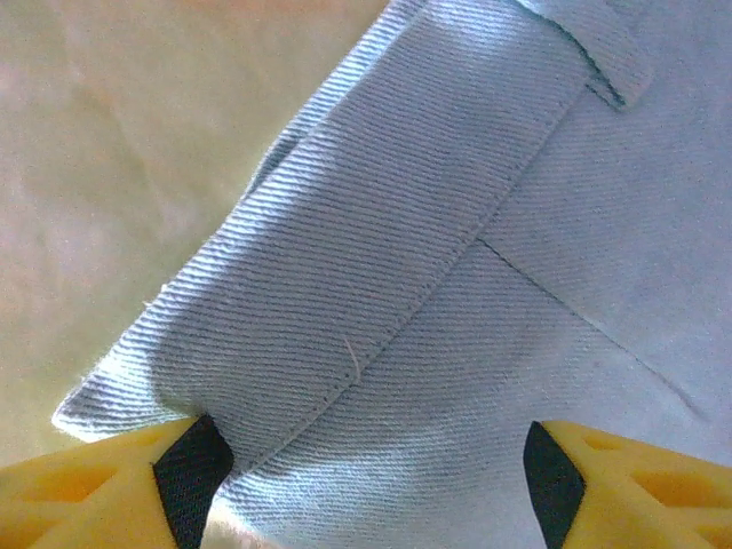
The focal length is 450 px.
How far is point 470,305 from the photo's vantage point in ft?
0.357

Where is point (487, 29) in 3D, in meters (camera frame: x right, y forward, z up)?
(0.028, 0.103, 0.057)

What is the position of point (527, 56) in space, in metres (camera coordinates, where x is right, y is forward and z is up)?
(0.038, 0.106, 0.052)

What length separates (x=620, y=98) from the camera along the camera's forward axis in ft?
0.375

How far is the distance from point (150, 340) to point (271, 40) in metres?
0.066

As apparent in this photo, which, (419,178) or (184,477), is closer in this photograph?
(184,477)

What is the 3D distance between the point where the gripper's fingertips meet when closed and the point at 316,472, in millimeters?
21

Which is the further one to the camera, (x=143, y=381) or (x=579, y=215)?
(x=579, y=215)

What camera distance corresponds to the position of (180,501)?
78 millimetres

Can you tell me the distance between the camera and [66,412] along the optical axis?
0.085m

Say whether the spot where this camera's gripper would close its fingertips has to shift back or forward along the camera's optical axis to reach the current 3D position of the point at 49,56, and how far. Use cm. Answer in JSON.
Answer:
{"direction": "back", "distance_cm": 1.8}

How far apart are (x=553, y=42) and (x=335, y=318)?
0.084 meters

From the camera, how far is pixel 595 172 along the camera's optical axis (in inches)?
4.57

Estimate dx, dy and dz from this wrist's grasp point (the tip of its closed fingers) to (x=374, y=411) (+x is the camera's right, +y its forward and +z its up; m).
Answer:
(0.001, 0.009, -0.002)

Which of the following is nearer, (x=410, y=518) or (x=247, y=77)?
(x=247, y=77)

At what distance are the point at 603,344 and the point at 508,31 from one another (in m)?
0.086

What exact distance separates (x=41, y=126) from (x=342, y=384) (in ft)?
0.249

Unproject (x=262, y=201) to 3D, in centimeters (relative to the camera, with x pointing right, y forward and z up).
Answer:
(-2.1, 9.3, 1.5)

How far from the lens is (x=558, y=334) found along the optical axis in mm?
119

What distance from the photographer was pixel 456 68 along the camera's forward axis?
0.335ft

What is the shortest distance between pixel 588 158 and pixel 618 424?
0.258 ft

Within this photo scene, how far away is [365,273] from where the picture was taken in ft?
0.327

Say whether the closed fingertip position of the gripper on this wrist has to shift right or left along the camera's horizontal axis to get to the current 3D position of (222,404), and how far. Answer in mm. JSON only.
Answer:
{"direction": "left", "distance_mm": 31}

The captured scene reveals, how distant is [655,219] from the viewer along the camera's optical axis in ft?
0.411
